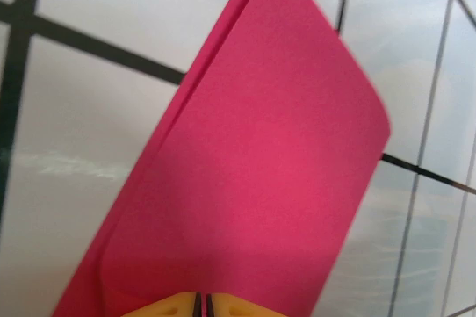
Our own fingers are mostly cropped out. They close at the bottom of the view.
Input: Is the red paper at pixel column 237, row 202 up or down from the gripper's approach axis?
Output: Up.
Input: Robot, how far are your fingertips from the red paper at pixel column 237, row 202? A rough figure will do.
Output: 3 centimeters.
